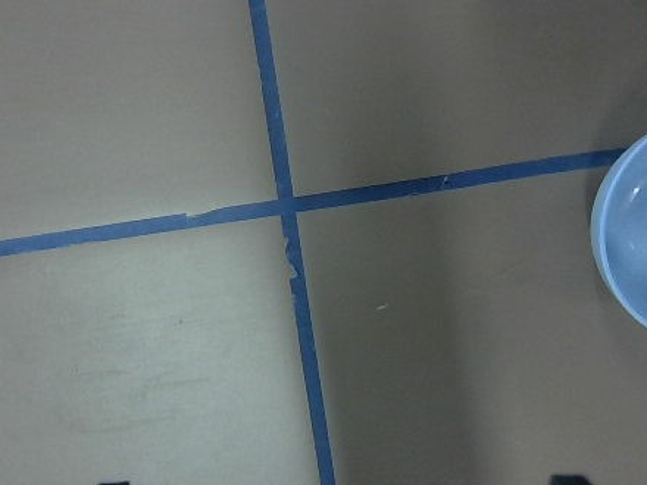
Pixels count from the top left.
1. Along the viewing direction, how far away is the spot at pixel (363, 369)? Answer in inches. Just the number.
17.8
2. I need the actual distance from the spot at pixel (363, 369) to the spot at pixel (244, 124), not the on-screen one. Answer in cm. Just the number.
17.8
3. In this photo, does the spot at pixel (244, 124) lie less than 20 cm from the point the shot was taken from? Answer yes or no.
No
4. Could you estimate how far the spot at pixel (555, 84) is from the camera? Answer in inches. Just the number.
17.1
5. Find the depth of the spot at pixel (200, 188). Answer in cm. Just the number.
43.3
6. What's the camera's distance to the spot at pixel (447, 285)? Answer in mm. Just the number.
448
